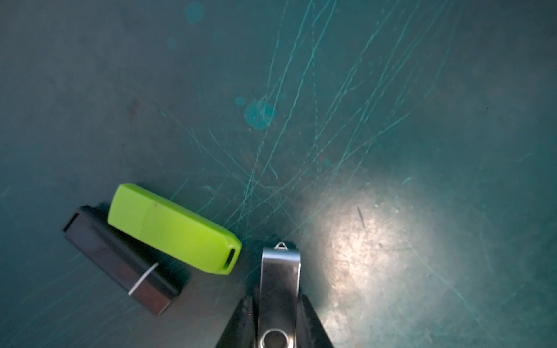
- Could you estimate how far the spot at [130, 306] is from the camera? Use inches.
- 3.9 inches.
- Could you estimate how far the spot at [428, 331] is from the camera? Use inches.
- 3.7 inches.
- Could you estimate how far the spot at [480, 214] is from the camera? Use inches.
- 3.4 inches.
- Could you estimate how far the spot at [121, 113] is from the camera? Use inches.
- 3.4 inches.
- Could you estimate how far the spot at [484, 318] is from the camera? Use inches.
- 3.7 inches.
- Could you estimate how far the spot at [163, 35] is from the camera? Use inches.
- 3.2 inches.
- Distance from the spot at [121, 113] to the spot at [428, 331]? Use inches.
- 6.8 inches.
